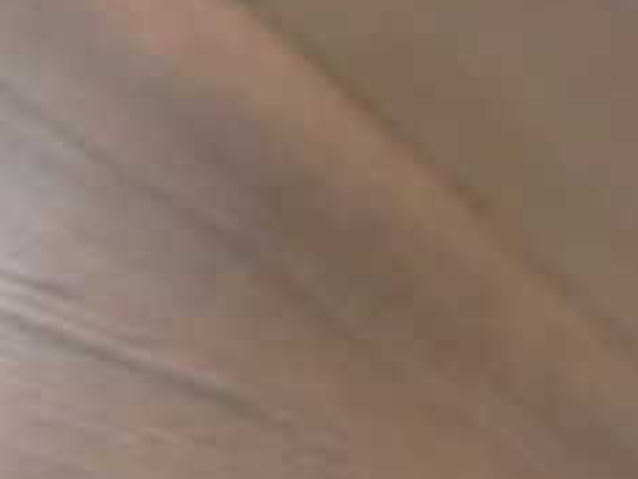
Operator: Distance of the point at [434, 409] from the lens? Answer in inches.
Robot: 29.6 in
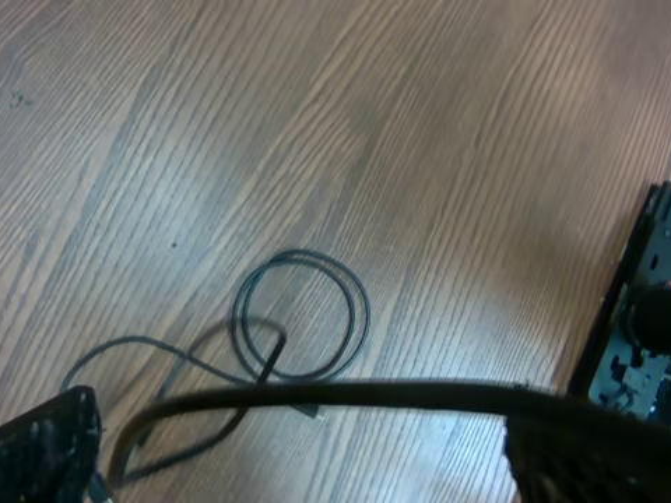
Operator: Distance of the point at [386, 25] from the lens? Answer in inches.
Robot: 17.5 in
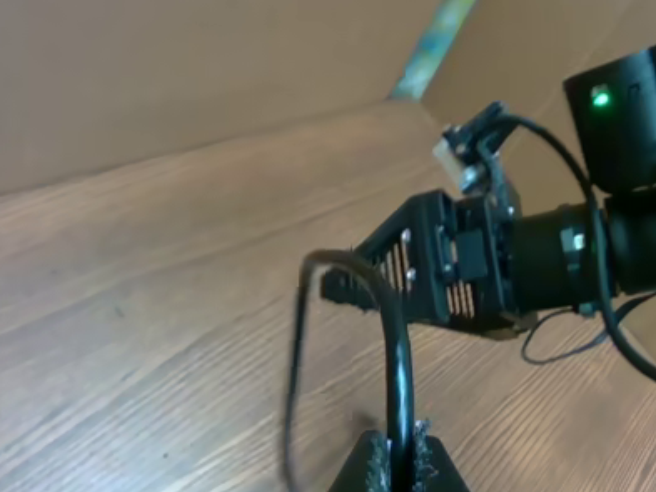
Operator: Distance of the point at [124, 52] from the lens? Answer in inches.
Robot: 24.3 in
